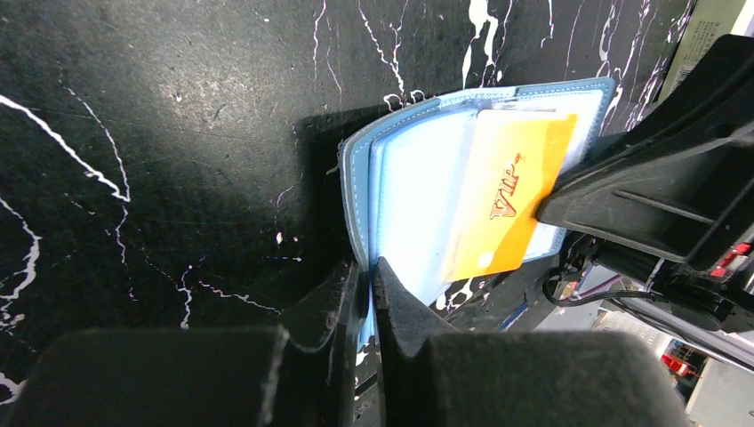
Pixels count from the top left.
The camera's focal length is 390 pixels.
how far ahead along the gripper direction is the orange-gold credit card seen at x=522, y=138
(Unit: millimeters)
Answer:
It's 46 millimeters.
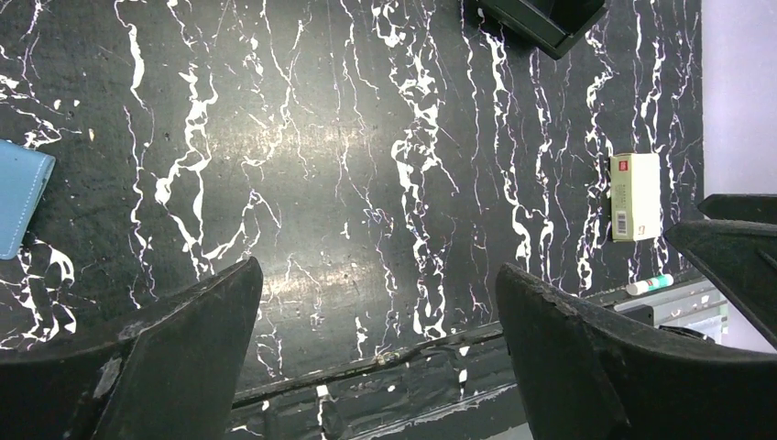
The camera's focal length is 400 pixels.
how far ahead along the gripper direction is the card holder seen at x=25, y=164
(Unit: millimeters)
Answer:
It's 122 millimeters.
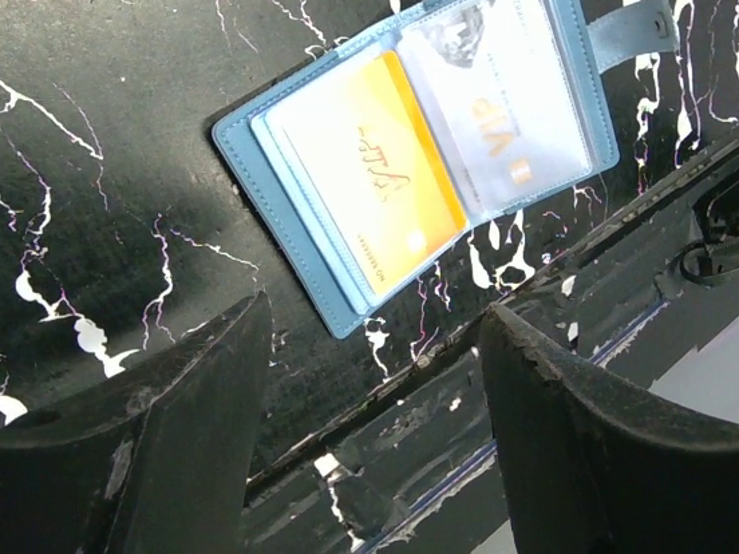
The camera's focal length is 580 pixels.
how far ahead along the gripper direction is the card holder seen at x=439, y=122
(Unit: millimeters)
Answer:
It's 108 millimeters.
